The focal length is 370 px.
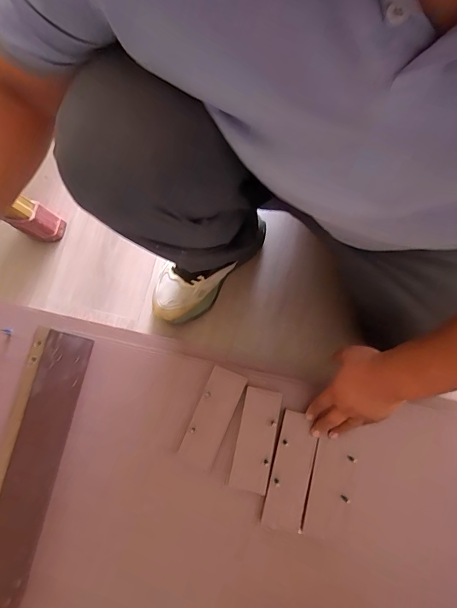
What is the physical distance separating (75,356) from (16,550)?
29.5 cm

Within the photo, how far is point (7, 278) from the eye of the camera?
2.584ft

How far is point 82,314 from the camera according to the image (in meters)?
0.77

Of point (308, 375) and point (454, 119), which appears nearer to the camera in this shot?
point (454, 119)

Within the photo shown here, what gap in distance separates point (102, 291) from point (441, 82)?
0.70 metres

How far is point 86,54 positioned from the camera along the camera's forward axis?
0.30 meters

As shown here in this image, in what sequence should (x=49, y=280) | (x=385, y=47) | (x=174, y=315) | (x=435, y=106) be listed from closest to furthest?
(x=385, y=47), (x=435, y=106), (x=174, y=315), (x=49, y=280)

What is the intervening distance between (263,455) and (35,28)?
601 millimetres

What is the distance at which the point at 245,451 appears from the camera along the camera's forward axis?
0.61m

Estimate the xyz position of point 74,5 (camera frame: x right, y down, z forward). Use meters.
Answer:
(-0.109, -0.211, 0.260)

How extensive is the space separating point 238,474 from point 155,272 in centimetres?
42.6

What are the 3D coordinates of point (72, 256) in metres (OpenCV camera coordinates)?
(-0.333, -0.101, 0.789)

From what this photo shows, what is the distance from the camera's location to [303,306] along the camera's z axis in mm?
775

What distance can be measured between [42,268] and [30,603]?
60.7 cm

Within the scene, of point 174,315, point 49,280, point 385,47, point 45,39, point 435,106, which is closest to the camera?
point 385,47

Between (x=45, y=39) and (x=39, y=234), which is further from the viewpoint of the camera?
(x=39, y=234)

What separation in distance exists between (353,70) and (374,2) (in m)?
0.03

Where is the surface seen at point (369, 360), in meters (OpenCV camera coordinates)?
(0.187, 0.075, 0.489)

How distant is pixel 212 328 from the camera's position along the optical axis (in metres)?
0.76

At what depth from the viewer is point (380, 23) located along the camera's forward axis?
0.20 metres

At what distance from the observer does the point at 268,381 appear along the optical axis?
2.079 feet

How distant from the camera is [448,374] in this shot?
0.40 metres

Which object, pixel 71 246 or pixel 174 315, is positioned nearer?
pixel 174 315
